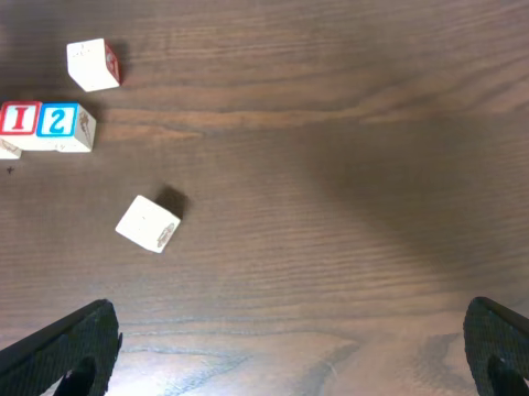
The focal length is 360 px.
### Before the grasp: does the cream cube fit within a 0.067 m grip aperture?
yes

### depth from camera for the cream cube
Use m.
0.258 m

